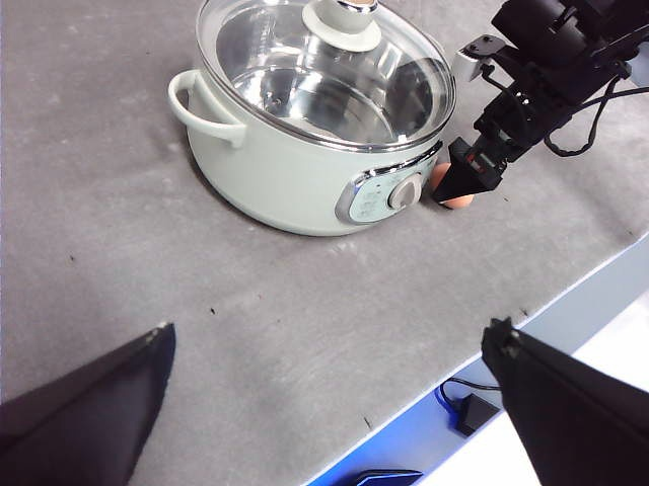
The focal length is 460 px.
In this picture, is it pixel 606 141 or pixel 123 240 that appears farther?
pixel 606 141

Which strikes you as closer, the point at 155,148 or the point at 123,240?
the point at 123,240

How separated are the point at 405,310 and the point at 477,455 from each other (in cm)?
13.7

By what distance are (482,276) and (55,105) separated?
48.5 centimetres

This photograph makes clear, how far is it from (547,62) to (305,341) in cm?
30.4

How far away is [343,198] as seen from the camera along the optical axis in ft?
1.30

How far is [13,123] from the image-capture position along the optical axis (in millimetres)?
456

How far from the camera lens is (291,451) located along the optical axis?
0.35 meters

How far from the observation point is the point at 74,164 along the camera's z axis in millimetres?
446

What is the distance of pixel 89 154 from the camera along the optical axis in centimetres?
45.8

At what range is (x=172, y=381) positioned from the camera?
1.163ft

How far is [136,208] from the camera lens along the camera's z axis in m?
0.44

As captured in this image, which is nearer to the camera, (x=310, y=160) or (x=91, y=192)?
(x=310, y=160)

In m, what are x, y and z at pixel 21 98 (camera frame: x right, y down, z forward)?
(-0.319, -0.149, 0.475)

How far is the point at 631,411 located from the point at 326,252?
1.260ft

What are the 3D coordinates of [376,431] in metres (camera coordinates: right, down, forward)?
(0.036, 0.152, 0.373)

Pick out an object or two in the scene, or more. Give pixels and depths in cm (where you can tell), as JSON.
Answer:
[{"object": "sage-green pot", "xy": [305, 152], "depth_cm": 35.8}, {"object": "domed glass lid", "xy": [325, 76]}, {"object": "brown-orange egg", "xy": [457, 201], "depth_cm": 52.7}]

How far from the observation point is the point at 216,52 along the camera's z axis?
38.0cm
